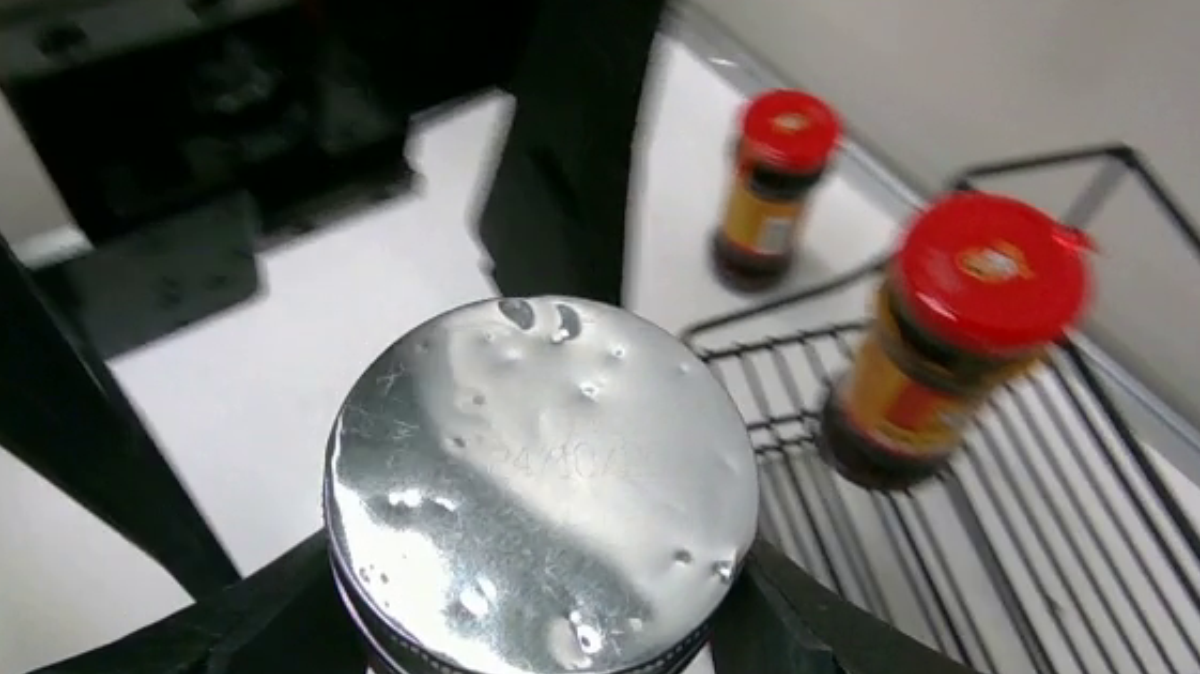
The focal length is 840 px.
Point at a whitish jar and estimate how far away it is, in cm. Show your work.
Position in the image: (537, 484)
Edges: (354, 388), (685, 664)
Span in the image = √((685 - 354)² + (664 - 388)²) = 431 px
Real span ≈ 5.6 cm
Depth = focal length × real span / span in the image = 840 × 5.6 / 431 = 10.9 cm
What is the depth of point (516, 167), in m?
0.182
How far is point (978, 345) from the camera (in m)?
0.278
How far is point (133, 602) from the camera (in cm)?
50.3
